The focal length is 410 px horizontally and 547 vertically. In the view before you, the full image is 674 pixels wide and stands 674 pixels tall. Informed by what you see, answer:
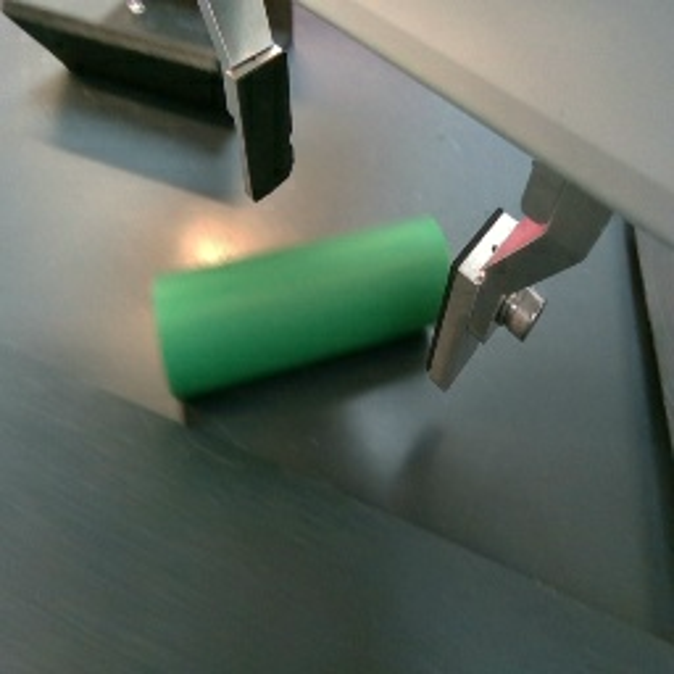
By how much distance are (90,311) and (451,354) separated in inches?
5.47

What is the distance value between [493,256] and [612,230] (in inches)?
5.57

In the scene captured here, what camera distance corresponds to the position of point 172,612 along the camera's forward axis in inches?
2.78

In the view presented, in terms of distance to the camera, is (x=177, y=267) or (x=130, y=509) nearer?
(x=130, y=509)

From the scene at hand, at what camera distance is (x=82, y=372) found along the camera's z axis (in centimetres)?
15.1

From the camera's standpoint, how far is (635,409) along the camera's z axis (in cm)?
15.5

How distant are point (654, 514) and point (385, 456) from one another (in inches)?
3.56

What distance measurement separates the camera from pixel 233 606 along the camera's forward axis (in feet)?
0.25

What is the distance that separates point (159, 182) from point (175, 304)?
0.322ft

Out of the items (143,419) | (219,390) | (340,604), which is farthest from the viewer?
(219,390)

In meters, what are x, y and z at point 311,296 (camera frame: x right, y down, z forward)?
(-0.006, -0.010, 0.135)

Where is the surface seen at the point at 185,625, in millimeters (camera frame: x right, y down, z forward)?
(-24, 37, 69)

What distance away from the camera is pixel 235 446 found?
140 millimetres

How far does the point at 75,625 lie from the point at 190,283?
0.265ft

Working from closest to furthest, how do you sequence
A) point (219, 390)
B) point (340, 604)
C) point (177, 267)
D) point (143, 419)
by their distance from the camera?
point (340, 604) → point (143, 419) → point (219, 390) → point (177, 267)

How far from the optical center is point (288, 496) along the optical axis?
11.2 cm

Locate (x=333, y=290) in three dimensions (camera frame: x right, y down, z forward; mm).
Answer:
(1, -11, 136)

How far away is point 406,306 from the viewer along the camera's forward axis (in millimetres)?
142

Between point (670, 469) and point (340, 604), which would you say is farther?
point (670, 469)

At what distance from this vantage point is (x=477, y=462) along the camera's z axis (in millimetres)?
142

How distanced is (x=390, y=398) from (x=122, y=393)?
9.8 cm

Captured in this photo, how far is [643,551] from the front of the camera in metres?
0.13
